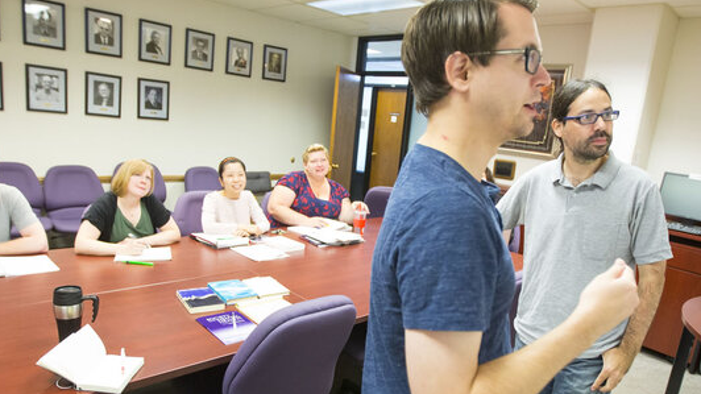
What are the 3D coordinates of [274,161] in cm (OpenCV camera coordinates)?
(-105, -50, 626)

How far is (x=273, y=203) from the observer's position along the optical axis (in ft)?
11.1

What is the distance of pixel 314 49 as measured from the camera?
631 centimetres

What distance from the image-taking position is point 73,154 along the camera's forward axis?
4.67 m

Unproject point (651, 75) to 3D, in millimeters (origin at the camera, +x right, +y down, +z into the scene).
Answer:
(2559, -1030, 3619)

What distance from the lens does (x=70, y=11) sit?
14.5 ft

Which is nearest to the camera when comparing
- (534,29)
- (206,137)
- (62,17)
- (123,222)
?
(534,29)

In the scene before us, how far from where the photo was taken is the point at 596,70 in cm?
387

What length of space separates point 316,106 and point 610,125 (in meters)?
5.36

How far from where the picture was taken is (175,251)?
246 cm

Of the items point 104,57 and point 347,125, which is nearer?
point 104,57

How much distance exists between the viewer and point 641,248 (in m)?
1.36

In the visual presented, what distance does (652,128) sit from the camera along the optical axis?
4.00 m

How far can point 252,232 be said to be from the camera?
2811 millimetres

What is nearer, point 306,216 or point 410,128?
point 306,216

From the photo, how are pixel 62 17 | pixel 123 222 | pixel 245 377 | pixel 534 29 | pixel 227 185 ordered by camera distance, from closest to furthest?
pixel 534 29
pixel 245 377
pixel 123 222
pixel 227 185
pixel 62 17

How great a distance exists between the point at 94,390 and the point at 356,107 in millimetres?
5528

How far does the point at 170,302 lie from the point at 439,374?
146cm

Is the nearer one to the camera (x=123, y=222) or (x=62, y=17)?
(x=123, y=222)

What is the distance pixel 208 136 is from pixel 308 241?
3.28 meters

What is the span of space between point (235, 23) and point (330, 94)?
1.70 metres

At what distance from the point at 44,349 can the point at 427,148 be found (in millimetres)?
1358

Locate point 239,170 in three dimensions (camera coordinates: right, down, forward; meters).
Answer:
(-0.76, -0.18, 3.11)
